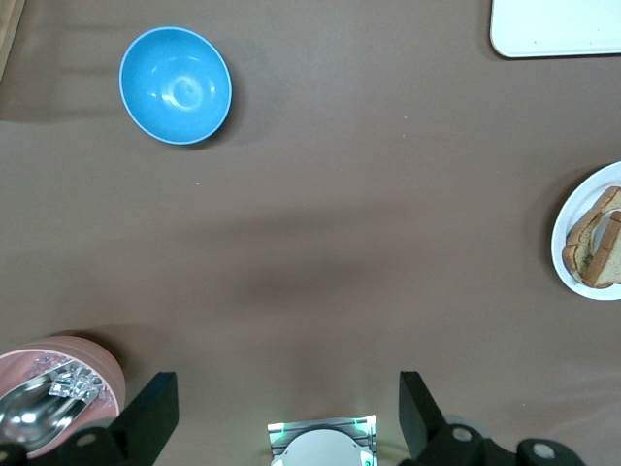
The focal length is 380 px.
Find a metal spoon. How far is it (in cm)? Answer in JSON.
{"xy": [35, 416], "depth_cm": 56.8}
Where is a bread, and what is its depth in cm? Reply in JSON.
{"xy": [576, 251], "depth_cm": 56.1}
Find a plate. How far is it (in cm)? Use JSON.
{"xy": [587, 193], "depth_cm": 56.1}
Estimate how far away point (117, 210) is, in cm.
54.8
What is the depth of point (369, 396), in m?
0.662
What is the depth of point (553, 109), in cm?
54.1
